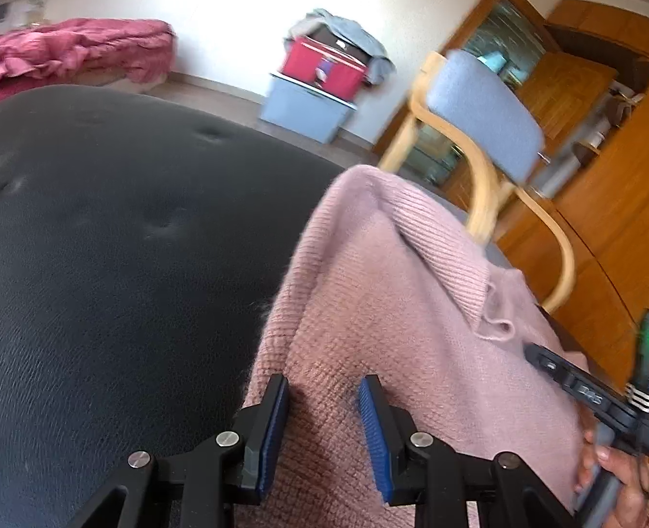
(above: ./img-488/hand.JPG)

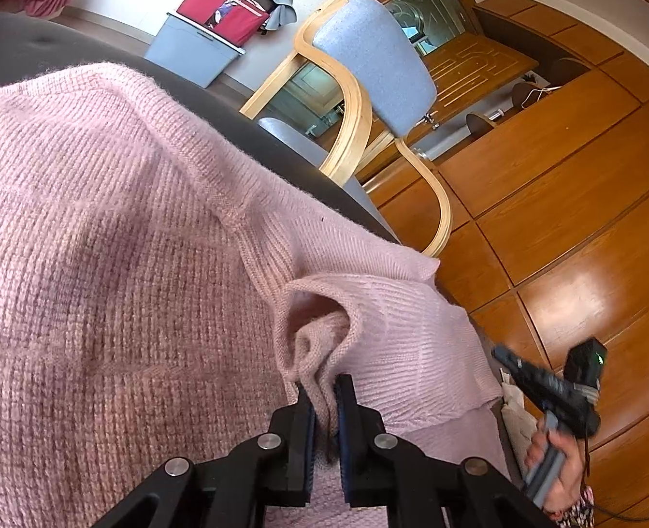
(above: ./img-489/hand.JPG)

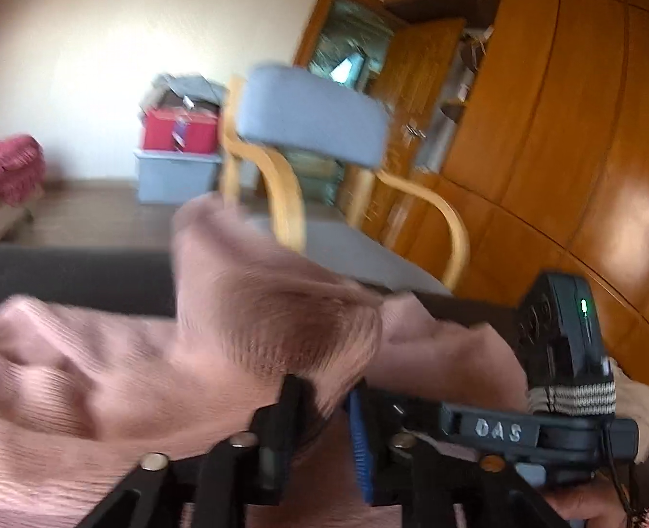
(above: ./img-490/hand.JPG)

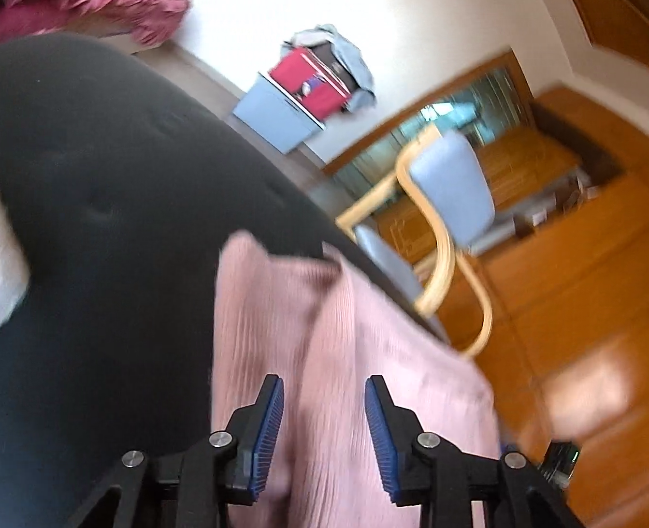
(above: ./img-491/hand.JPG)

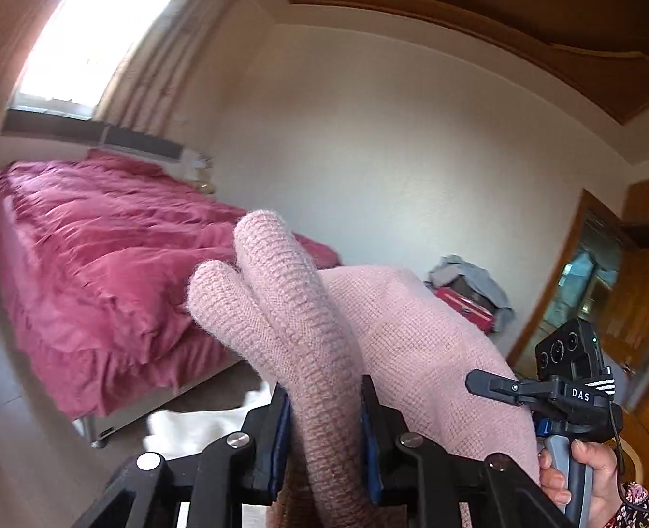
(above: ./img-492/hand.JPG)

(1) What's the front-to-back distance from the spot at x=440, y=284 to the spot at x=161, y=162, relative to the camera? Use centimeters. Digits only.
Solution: 37.2
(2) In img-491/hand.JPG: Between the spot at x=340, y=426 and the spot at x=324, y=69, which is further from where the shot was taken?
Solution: spot at x=324, y=69
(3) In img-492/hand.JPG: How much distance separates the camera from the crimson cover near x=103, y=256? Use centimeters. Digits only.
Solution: 57.9
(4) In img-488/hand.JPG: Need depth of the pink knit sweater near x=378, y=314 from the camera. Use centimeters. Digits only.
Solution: 16.5
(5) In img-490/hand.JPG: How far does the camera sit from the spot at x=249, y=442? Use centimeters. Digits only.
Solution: 6.9
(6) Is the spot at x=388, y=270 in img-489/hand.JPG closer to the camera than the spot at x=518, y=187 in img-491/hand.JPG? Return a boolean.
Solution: true
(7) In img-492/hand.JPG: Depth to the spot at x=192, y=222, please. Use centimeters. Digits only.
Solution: 120.0
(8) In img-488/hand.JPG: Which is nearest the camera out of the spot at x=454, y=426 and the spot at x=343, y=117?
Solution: spot at x=454, y=426
